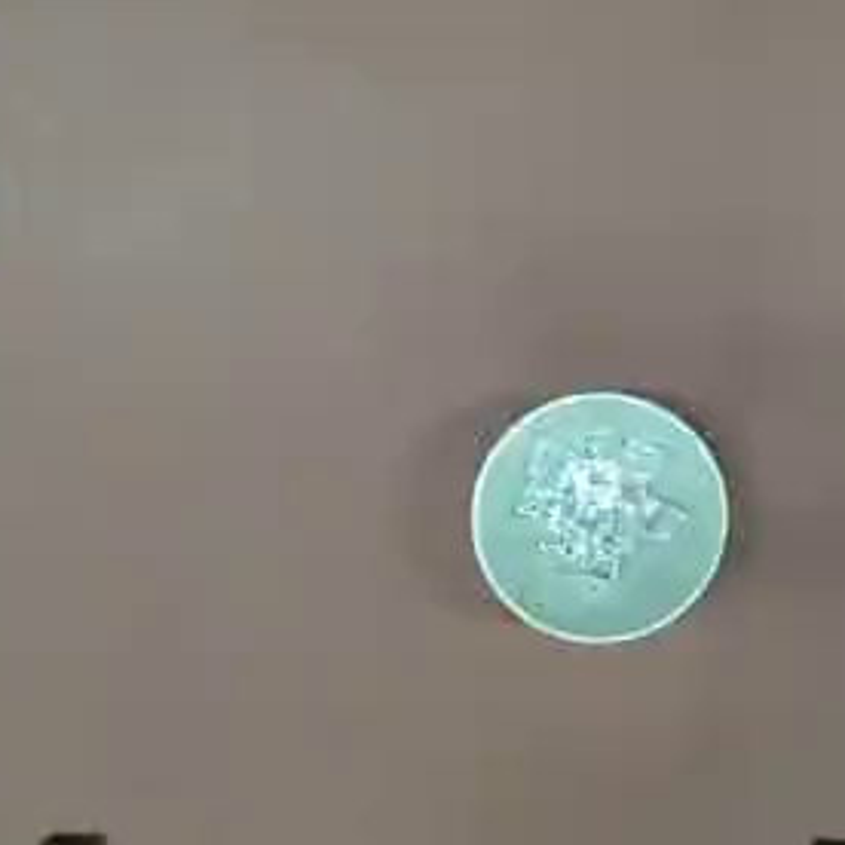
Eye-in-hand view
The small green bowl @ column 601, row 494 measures 12.4cm across.
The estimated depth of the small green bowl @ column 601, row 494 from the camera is 57.4cm.
